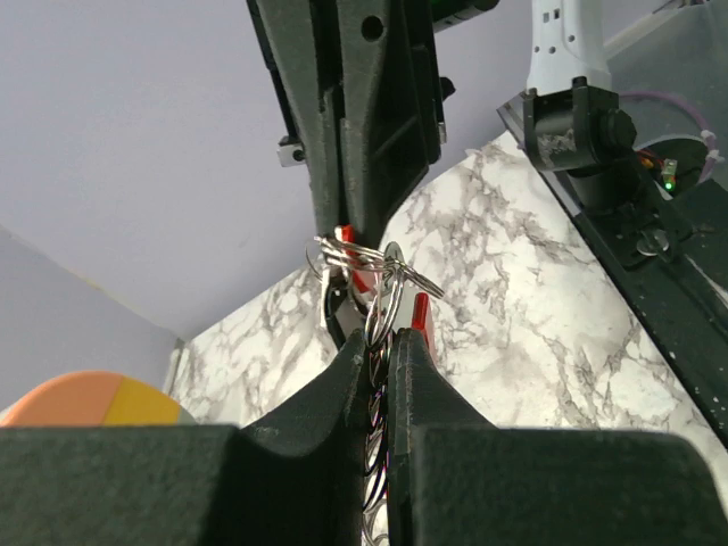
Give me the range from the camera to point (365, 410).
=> 9.8 centimetres.
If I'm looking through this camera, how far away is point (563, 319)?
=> 46.4 centimetres.
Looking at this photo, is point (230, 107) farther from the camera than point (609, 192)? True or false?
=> True.
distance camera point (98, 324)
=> 88.6 centimetres.
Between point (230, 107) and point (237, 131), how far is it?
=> 3.7 centimetres.
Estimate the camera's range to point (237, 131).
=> 76.3 centimetres.
